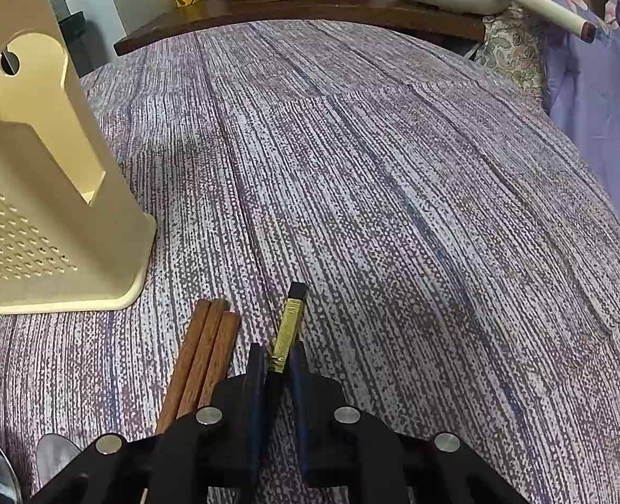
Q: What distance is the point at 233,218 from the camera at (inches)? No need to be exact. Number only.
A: 7
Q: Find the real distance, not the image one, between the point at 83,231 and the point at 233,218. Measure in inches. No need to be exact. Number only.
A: 3
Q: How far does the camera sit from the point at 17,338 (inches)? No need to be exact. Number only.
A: 5
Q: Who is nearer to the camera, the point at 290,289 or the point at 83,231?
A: point at 83,231
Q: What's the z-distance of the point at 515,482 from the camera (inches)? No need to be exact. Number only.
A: 3
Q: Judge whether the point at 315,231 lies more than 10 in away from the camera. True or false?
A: False
